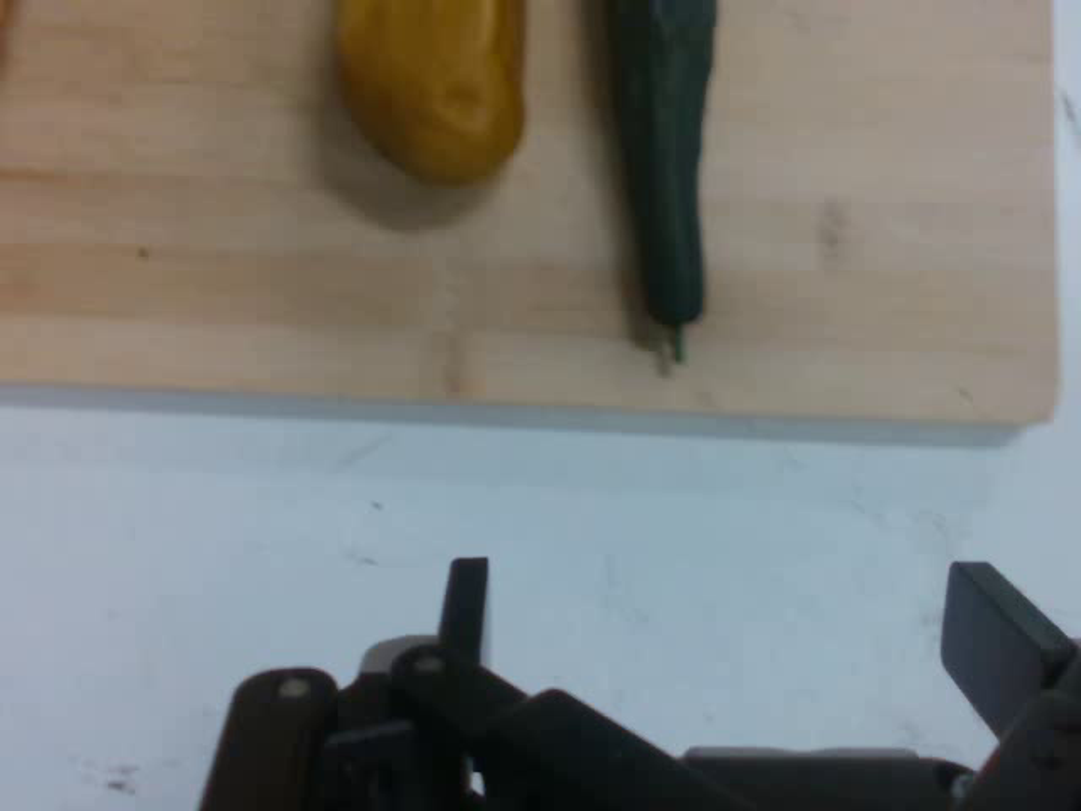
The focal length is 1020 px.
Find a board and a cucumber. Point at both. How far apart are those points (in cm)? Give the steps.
Board: pixel (255, 254), depth ≈ 33.3 cm
Cucumber: pixel (662, 152), depth ≈ 30.6 cm
Gap across the image ≈ 13.2 cm
Depth gap = 33.3 - 30.6 = 2.7 cm
Straight-line distance = √(gap across the image² + depth gap²) = √(13.2² + 2.7²) = 13.5 cm
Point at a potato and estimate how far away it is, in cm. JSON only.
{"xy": [431, 87], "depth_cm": 28.6}
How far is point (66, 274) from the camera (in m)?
0.34
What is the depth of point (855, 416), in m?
0.32
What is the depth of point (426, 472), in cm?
32.7
